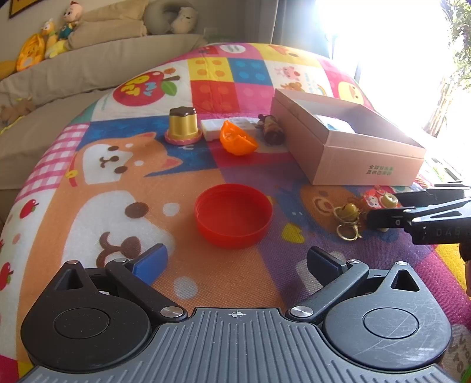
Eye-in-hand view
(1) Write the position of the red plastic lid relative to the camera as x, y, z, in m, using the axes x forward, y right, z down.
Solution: 0.182, -0.001, 0.021
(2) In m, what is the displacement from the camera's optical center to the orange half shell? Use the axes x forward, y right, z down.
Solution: 0.252, 0.001, -0.061
